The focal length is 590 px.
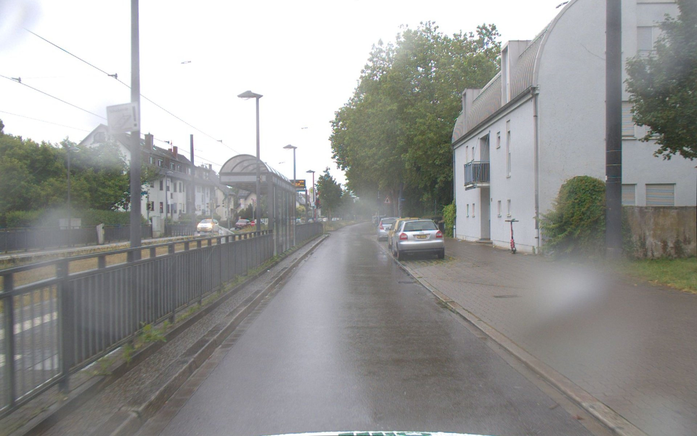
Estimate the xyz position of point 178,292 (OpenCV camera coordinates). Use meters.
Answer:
(-2.21, 0.93, 7.35)

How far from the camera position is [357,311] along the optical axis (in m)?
9.74

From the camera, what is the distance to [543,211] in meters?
20.7

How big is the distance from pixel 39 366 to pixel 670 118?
12965mm

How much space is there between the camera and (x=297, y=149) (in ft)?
92.0

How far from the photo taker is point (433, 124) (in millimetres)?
40021

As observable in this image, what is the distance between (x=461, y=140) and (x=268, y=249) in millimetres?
21065

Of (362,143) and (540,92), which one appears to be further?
(362,143)

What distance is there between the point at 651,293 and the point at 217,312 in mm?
7953

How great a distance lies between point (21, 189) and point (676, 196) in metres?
40.8

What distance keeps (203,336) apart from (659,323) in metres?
6.12

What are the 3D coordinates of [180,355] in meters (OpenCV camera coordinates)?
(-1.81, 1.40, 6.11)

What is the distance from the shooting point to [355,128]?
47.9m

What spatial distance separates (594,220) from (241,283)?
10238mm

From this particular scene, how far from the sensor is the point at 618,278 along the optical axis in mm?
12976

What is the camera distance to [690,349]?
6490 mm

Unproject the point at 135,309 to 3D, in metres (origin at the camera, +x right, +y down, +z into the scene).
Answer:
(-2.15, 0.88, 5.75)

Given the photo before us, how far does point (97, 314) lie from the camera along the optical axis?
487 cm

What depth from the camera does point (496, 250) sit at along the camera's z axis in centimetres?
2371

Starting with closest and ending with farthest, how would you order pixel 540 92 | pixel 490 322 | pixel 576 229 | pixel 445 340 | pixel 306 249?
pixel 445 340, pixel 490 322, pixel 576 229, pixel 540 92, pixel 306 249

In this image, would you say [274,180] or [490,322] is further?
[274,180]

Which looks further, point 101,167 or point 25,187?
point 101,167

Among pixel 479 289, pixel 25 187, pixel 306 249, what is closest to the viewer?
pixel 479 289
